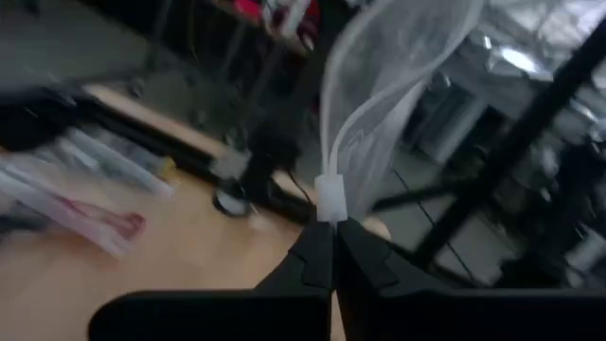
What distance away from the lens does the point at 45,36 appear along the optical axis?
2.824 meters

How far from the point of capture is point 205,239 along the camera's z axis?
0.414m

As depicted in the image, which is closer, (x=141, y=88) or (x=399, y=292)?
(x=399, y=292)

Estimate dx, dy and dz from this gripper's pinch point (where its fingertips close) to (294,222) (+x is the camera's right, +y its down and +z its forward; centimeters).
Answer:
(-2.9, 7.2, 46.4)

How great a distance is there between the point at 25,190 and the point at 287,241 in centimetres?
34.0

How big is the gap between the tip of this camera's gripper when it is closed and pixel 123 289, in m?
0.279

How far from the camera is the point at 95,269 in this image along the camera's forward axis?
29.7cm

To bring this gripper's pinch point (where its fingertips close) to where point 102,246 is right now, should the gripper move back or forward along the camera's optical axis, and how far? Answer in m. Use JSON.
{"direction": "forward", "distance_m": 0.202}

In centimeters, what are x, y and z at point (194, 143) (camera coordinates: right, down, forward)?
(-23.0, -6.2, 63.9)

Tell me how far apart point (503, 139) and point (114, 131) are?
2.143ft

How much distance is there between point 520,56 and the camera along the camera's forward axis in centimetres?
421.7

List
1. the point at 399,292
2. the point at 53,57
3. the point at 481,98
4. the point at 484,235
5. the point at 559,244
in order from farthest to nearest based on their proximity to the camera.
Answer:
the point at 481,98, the point at 484,235, the point at 53,57, the point at 559,244, the point at 399,292

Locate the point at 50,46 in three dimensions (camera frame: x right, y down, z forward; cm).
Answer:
(-225.0, -111.8, 268.2)

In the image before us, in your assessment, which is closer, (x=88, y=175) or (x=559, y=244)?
(x=88, y=175)

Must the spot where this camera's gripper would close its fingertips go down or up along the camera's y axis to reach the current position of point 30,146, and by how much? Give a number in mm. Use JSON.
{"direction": "up", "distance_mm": 52}

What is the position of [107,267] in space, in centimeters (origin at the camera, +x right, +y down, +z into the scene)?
(-19.9, 9.5, 30.6)

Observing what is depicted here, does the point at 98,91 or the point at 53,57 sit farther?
the point at 53,57

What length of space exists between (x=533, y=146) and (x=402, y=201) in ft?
0.752

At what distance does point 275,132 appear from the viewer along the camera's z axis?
50.2cm

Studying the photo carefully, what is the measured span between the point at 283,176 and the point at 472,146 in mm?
5672

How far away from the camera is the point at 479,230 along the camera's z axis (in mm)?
4431

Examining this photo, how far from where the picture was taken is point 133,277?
311 mm

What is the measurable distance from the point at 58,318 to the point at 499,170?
2.018 feet

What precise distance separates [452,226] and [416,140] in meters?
5.640

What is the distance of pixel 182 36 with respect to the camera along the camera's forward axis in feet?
9.982

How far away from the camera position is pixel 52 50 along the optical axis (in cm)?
261.6

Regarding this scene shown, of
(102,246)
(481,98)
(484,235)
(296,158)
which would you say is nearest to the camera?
(102,246)
